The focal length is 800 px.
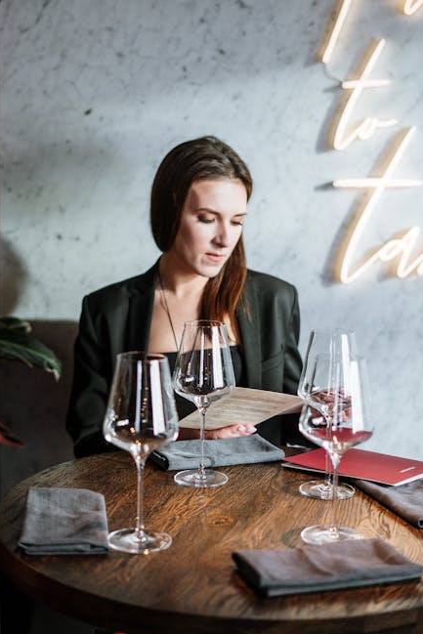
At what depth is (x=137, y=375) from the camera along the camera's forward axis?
118 cm

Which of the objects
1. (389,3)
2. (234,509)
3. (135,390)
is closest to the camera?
(135,390)

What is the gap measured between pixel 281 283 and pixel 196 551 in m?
1.39

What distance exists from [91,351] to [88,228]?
49 cm

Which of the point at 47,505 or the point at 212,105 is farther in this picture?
the point at 212,105

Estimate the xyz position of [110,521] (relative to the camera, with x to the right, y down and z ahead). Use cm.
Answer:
(-17, 35, 138)

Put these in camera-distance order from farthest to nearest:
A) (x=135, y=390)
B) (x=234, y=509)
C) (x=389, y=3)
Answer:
(x=389, y=3), (x=234, y=509), (x=135, y=390)

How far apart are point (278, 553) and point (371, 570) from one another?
0.46 ft

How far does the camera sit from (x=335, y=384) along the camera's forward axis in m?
1.34

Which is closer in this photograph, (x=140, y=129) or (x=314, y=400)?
(x=314, y=400)

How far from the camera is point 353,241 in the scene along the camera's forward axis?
252 centimetres

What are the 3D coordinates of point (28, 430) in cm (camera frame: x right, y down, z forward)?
(-65, 40, 284)

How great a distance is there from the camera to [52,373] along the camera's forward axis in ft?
9.15

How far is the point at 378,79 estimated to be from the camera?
2485 mm

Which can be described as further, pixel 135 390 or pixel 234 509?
pixel 234 509

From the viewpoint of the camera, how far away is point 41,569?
1181 millimetres

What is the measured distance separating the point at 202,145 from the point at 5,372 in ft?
3.60

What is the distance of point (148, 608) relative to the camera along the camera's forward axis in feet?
3.53

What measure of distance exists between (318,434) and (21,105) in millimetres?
1832

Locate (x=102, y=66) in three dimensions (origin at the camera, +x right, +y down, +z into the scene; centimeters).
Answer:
(-36, -83, 263)

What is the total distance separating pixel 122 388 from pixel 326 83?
166cm

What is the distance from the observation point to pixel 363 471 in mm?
1630

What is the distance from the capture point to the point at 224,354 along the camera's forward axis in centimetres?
156
